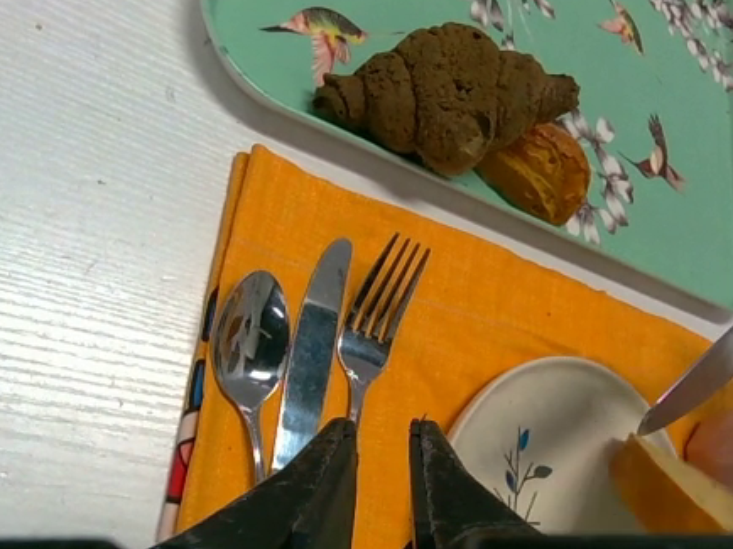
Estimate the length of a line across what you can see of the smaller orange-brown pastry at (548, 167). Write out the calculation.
Physical size ≈ 5.0 cm
Endpoints: (512, 204), (576, 140)
Apparent size = √((576 - 512)² + (204 - 140)²) = 91 px
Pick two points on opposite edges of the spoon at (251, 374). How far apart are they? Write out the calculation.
Physical size ≈ 2.6 cm
Endpoints: (213, 368), (280, 380)
Apparent size = √((280 - 213)² + (380 - 368)²) = 68 px
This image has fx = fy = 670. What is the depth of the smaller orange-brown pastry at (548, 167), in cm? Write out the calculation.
Depth = focal length · physical size / apparent size = 670 · 5.0 / 91 = 36.8 cm
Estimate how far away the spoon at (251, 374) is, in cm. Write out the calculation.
Depth = focal length · physical size / apparent size = 670 · 2.6 / 68 = 25.6 cm
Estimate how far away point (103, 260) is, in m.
0.245
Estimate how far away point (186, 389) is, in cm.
25.5
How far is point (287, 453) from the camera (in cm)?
27.2
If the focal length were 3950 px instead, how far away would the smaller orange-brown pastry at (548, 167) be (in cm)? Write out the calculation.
Depth = focal length · physical size / apparent size = 3950 · 5.0 / 91 = 217.0 cm
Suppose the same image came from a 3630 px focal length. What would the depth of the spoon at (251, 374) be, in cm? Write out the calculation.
Depth = focal length · physical size / apparent size = 3630 · 2.6 / 68 = 138.8 cm
